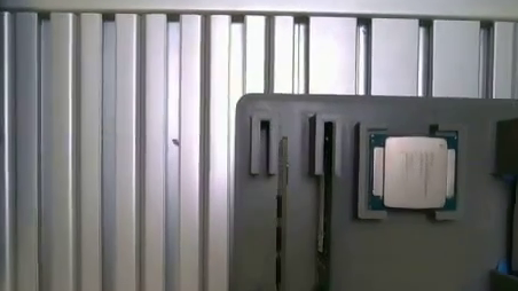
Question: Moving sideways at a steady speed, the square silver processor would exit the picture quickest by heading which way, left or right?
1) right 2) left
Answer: 1)

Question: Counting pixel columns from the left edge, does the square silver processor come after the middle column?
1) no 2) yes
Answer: 2)

